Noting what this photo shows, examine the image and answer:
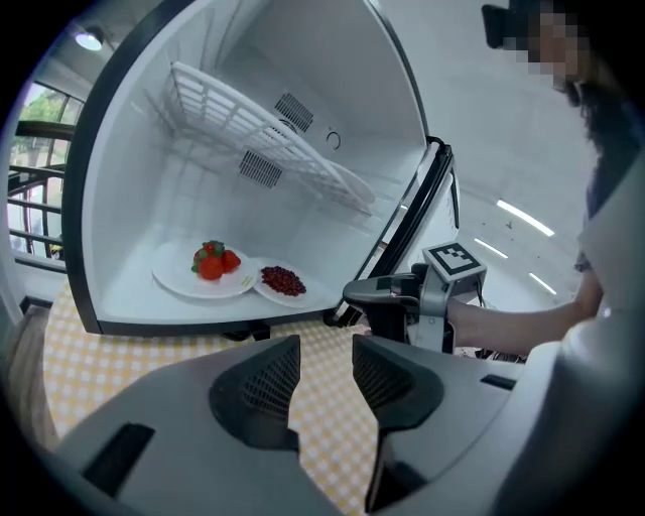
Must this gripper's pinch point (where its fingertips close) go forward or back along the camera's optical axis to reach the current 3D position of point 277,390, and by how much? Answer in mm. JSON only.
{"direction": "back", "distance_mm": 39}

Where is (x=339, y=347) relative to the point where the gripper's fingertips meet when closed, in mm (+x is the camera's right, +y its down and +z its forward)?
(24, 130, 184)

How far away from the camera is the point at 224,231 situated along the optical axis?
29.2 centimetres

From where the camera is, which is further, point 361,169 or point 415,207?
point 361,169

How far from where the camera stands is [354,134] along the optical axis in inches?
12.78

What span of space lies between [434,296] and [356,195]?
0.195 metres

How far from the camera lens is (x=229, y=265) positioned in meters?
0.196

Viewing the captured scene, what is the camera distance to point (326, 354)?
0.261m

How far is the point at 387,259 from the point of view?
29.3 centimetres

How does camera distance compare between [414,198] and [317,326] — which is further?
[317,326]

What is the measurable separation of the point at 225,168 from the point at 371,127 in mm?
325

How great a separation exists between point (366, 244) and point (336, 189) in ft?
0.414

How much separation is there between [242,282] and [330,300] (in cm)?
19.3

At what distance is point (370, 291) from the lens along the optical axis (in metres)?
0.198

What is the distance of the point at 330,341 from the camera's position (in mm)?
300

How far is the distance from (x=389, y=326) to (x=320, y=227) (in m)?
0.282

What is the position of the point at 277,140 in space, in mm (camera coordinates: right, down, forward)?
(-56, -145, 153)

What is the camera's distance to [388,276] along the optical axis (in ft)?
0.646

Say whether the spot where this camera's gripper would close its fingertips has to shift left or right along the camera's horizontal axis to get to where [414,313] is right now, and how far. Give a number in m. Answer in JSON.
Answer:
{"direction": "right", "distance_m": 0.111}

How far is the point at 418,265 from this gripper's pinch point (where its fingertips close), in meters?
0.142

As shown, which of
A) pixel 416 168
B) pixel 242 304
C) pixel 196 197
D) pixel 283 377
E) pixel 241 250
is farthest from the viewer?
pixel 241 250

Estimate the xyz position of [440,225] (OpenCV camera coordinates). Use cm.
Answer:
(34.0, -10.2, 37.4)

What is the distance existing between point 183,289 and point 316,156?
8.74 inches

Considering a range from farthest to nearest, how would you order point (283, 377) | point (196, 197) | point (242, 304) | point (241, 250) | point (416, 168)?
point (241, 250), point (416, 168), point (196, 197), point (242, 304), point (283, 377)

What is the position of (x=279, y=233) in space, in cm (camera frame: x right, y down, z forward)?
(-11.6, -7.1, 38.7)

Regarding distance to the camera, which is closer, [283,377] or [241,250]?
[283,377]

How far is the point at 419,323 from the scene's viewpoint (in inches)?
5.62
